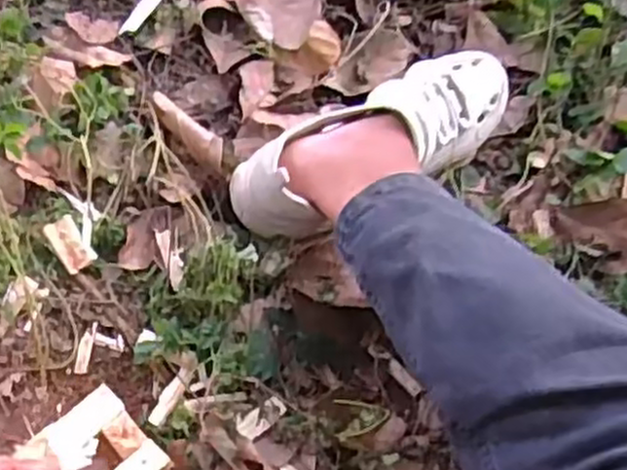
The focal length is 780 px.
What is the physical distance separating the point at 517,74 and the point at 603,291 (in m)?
0.256

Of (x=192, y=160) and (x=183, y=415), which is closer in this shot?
(x=183, y=415)

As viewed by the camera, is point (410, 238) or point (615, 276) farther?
point (615, 276)

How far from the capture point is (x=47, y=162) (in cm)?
74.6

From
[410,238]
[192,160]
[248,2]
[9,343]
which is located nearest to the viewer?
[410,238]

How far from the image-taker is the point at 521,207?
0.784 m

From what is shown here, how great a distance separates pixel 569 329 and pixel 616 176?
0.341m

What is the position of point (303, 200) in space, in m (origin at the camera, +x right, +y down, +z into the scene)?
(-0.013, -0.029, 0.706)

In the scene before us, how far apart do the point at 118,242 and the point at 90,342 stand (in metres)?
0.099

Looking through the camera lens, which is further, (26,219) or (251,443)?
(26,219)

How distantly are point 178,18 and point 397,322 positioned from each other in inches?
17.62

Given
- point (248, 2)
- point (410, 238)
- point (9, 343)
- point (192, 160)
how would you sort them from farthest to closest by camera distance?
point (248, 2)
point (192, 160)
point (9, 343)
point (410, 238)

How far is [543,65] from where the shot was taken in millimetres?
884

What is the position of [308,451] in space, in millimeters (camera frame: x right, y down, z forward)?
(-6, 188, 682)

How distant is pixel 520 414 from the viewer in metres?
0.521

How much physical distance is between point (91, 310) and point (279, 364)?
182 mm

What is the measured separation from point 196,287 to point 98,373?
0.123m

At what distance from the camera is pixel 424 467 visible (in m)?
0.706

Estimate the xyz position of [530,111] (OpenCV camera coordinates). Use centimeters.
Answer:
(20.8, -12.2, 86.7)

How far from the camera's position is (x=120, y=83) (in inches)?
31.79

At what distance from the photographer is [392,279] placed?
0.613m

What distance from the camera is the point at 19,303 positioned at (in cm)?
68.3

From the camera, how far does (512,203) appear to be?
2.582 feet
